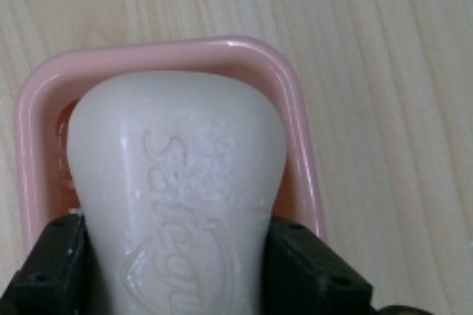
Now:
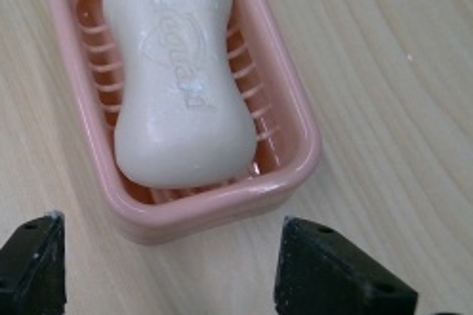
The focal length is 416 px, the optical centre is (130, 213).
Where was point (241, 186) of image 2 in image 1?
out of view
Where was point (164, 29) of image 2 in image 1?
[165, 243]
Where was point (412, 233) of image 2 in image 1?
out of view
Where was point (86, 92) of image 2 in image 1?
hidden
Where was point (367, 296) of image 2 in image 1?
on the gripper
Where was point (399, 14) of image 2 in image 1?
out of view
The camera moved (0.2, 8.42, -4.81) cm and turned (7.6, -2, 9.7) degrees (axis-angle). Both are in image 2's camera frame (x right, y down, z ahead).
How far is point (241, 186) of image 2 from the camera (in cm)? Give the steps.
Same point in image 1: out of view, so can't triangulate
Depth ~ 15.1 cm
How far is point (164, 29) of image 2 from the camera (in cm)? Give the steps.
Same point in image 1: (165, 243)
Lens distortion: small
Without the rotation = (165, 243) rotated by (-7.6, 2, -9.7) degrees = (190, 292)
Disparity in y = 292 - 29 = 263 px
Pixels from centre = 292 - 213 = 79 px
Depth = (focal length * move down - pixels from centre * move ahead) / disparity = (416 * 8.42 - 79 * (-4.81)) / 263 = (3502.72 - (-379.99)) / 263 = 3882.71 / 263 = 14.8 cm
